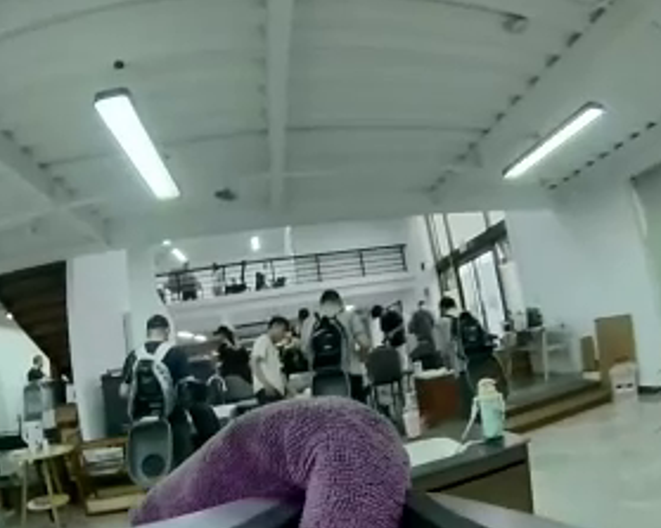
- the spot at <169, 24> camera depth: 5.3 feet
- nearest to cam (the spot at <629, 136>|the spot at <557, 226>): the spot at <629, 136>
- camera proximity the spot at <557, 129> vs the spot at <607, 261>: the spot at <557, 129>
